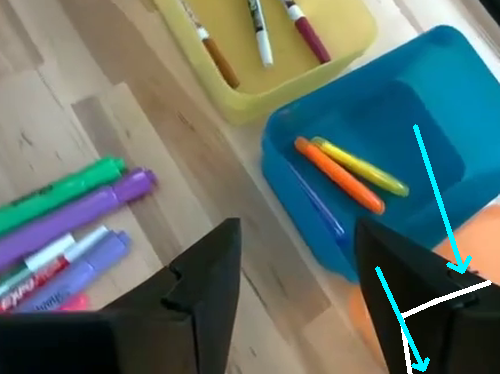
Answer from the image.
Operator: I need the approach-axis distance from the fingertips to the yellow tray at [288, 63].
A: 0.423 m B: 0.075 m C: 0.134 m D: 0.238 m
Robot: D
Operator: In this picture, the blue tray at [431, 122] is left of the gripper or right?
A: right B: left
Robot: A
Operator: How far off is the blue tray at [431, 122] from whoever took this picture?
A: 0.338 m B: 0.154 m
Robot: A
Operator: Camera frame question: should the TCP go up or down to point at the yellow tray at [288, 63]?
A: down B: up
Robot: B
